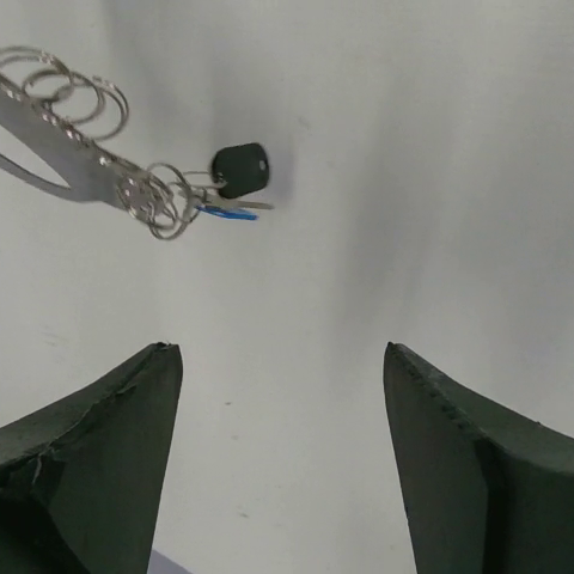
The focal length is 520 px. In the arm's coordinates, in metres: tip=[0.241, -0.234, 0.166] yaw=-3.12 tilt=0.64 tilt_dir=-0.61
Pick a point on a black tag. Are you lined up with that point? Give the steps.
Black tag: at (242, 168)
Spot straight below the gripper: (433, 207)
Error right in the picture ≈ -0.110 m
Error up in the picture ≈ 0.005 m
Picture right, in the arm's axes = (cos(yaw), sin(yaw)) = (cos(-3.12), sin(-3.12)) = (-1.000, -0.022)
Picture up, in the arm's axes = (-sin(yaw), cos(yaw)) = (0.022, -1.000)
Move = error right × picture right + error up × picture up = -0.110 × (-1.000, -0.022) + 0.005 × (0.022, -1.000) = (0.110, -0.003) m
New position = tip + move = (0.241, -0.234) + (0.110, -0.003) = (0.351, -0.237) m
Length of the move = √(0.110² + (-0.003)²) = 0.110 m
Lined up (within 0.02 m)? 0.110 ≥ 0.02, so no
